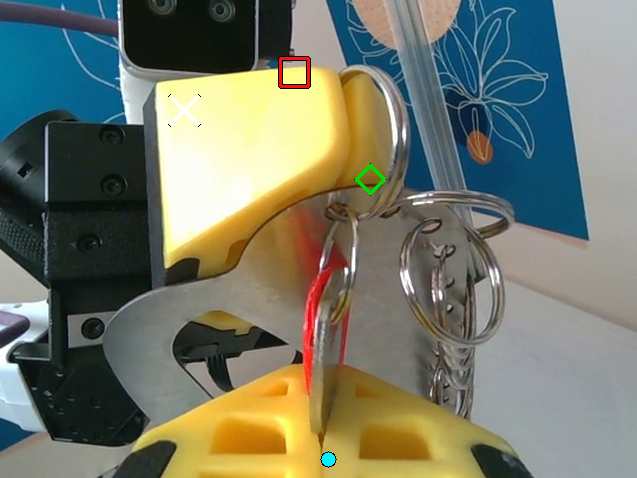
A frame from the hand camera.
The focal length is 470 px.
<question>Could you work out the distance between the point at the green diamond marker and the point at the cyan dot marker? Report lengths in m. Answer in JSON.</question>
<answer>{"answer_m": 0.041}</answer>
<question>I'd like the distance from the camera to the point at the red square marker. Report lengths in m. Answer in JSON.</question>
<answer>{"answer_m": 0.072}</answer>
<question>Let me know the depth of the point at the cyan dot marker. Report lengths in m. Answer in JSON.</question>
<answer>{"answer_m": 0.062}</answer>
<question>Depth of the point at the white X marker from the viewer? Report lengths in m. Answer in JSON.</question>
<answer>{"answer_m": 0.079}</answer>
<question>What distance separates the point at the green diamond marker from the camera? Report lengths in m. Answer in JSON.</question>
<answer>{"answer_m": 0.074}</answer>
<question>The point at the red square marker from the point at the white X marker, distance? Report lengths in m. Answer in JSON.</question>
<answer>{"answer_m": 0.021}</answer>
